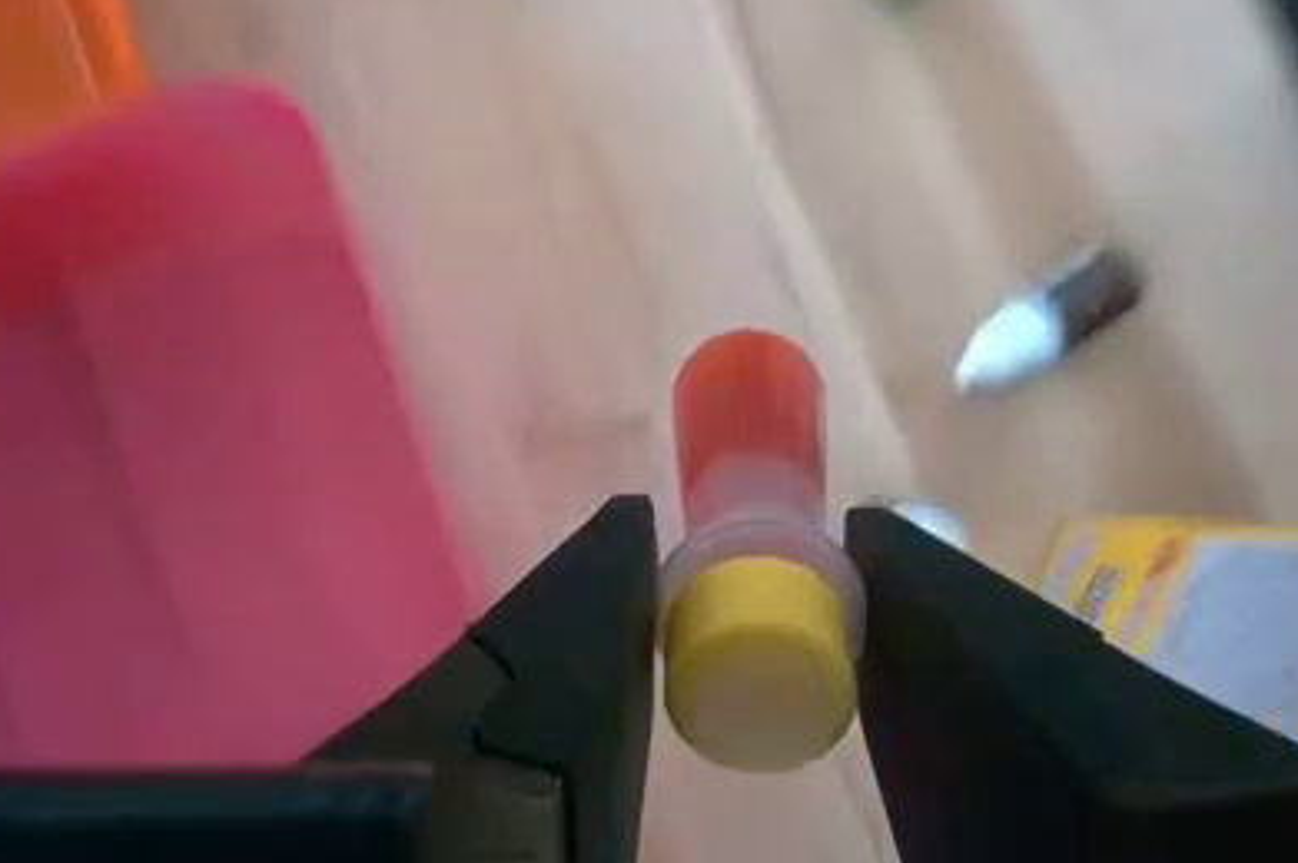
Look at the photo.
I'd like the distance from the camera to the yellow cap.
Approximately 84mm.
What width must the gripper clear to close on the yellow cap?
Approximately 14mm.
